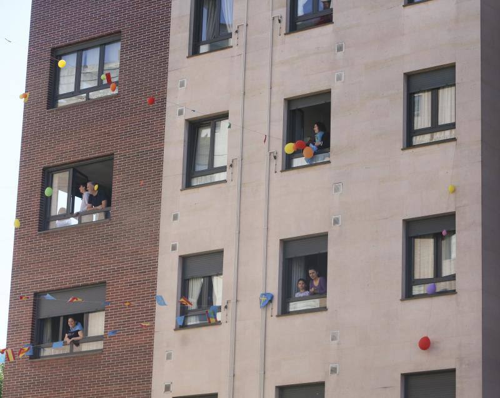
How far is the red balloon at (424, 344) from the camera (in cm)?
2443.8
